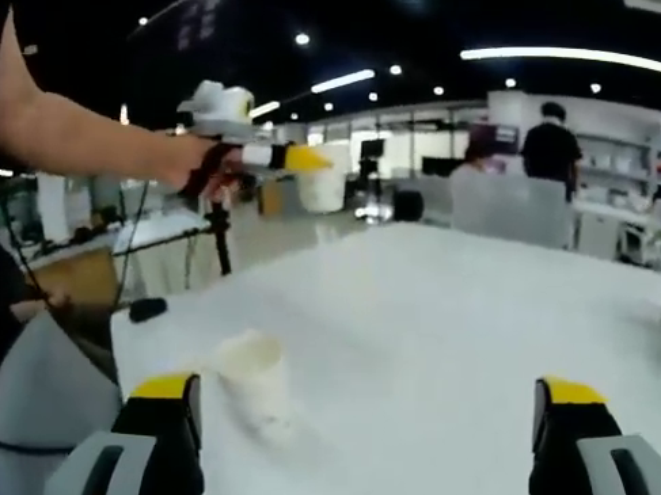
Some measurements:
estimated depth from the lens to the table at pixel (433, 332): 17.3 in
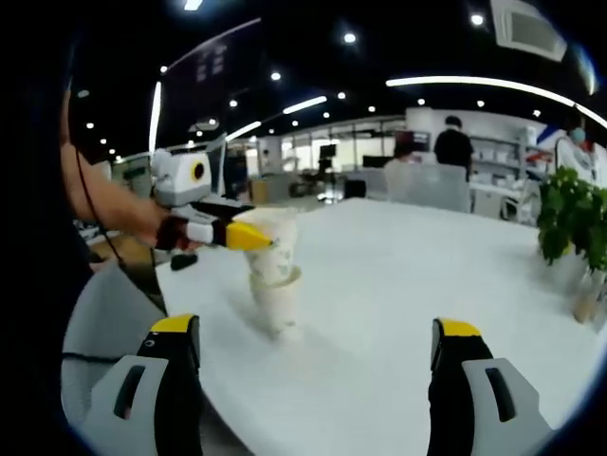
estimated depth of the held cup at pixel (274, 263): 8.8 in
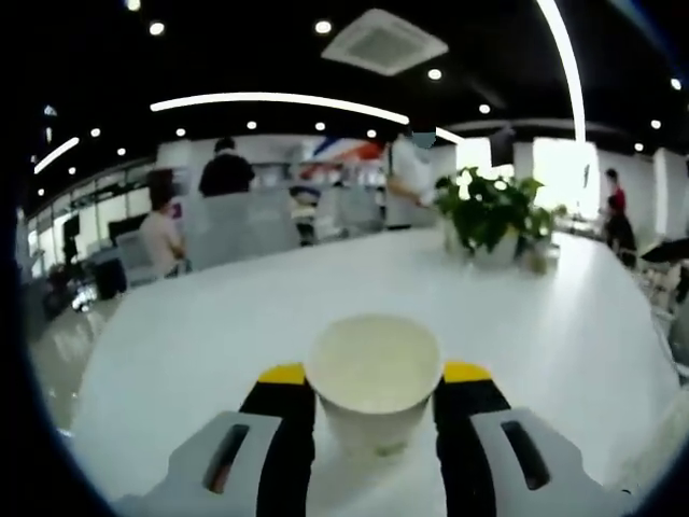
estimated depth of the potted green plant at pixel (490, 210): 21.1 in
